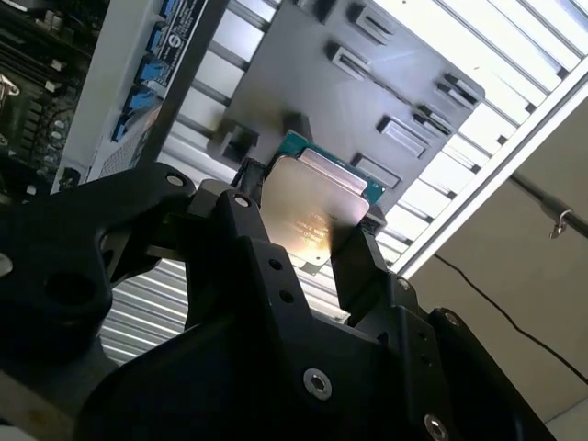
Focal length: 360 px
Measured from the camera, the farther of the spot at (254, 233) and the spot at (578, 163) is the spot at (578, 163).
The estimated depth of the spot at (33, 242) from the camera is 65mm.
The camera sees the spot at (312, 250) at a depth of 144mm.
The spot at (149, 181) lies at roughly 98mm from the camera.
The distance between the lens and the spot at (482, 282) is 1613mm.
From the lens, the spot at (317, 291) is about 505mm away.
